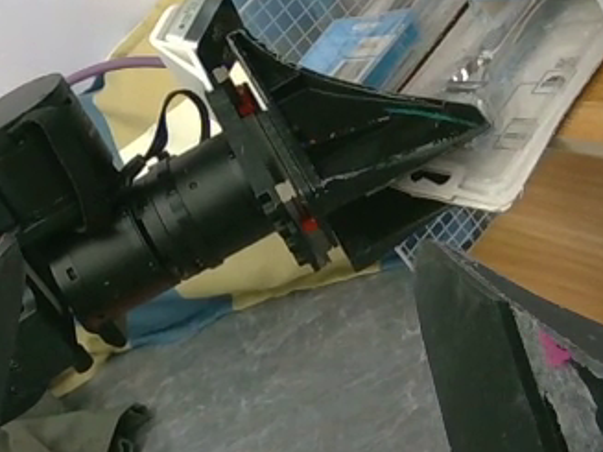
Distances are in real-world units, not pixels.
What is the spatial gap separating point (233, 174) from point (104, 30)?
605mm

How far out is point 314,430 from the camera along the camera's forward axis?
0.647 meters

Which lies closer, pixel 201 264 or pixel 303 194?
pixel 303 194

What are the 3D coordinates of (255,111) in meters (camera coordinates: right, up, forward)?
(-0.022, 0.053, 0.330)

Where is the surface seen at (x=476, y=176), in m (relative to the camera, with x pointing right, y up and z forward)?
(0.077, 0.023, 0.330)

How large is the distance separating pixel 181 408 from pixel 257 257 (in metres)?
0.184

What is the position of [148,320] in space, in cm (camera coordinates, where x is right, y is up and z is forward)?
(-17.8, -10.8, 83.6)

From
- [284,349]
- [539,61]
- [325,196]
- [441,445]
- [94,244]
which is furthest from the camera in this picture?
[284,349]

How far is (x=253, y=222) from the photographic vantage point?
338mm

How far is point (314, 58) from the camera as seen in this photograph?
1.580ft

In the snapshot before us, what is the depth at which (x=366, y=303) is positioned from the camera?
2.337 feet

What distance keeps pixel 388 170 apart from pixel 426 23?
167 millimetres

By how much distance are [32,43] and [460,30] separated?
651 millimetres

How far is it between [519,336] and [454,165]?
24.8cm

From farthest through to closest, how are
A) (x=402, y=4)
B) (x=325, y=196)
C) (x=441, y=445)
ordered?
(x=441, y=445)
(x=402, y=4)
(x=325, y=196)

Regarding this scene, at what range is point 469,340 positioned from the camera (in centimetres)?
12.2

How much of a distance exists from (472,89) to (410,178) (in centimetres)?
5.4

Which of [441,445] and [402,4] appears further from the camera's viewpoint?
[441,445]

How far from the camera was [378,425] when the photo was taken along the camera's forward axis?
609 mm

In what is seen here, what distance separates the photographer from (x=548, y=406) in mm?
94

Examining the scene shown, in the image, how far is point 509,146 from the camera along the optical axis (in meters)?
0.328

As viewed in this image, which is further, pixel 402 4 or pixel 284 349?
pixel 284 349

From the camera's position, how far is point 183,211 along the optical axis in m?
0.332
